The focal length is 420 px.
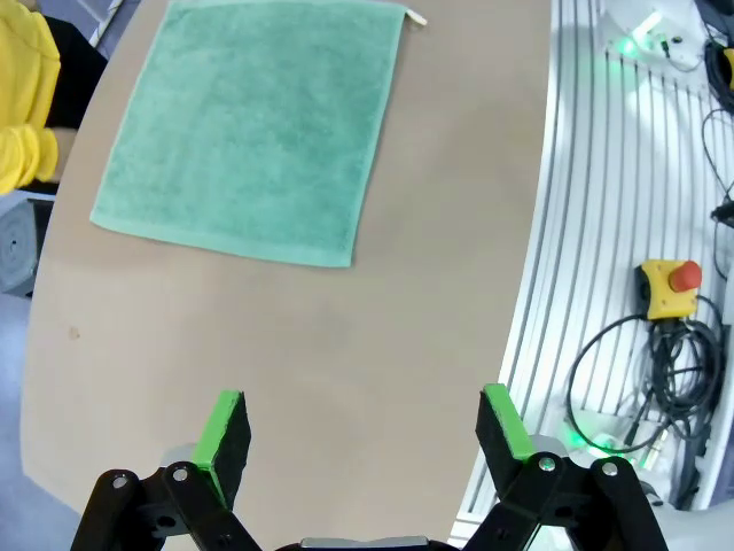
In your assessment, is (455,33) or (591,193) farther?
(591,193)

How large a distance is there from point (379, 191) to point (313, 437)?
259 millimetres

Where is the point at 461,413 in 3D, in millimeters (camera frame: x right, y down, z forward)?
(96, 130, 392)

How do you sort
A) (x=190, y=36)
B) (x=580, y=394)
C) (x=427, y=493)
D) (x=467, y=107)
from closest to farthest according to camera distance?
(x=427, y=493)
(x=467, y=107)
(x=190, y=36)
(x=580, y=394)

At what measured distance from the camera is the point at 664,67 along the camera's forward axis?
0.53m

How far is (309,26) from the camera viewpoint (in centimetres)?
43.8

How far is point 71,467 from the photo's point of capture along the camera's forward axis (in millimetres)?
418

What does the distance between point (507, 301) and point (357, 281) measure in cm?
15.1

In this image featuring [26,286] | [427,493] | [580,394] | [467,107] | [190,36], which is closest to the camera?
[427,493]

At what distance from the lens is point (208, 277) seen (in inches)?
16.63

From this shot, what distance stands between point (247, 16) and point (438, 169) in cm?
32.4

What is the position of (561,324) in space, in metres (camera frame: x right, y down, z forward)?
(0.268, 0.056, 0.523)

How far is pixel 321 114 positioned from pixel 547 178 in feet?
1.08

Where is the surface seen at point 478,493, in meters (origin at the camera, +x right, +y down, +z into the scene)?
(0.158, 0.292, 0.513)

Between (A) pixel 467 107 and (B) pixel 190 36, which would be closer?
(A) pixel 467 107

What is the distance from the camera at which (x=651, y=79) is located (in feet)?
1.77

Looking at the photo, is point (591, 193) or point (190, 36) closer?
point (190, 36)

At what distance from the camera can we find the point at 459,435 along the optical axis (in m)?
0.39

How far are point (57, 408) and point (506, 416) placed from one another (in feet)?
1.84

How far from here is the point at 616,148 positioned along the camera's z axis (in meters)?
0.53

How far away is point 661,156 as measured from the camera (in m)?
0.53

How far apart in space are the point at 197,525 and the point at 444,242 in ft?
1.19

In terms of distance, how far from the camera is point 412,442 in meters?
0.39
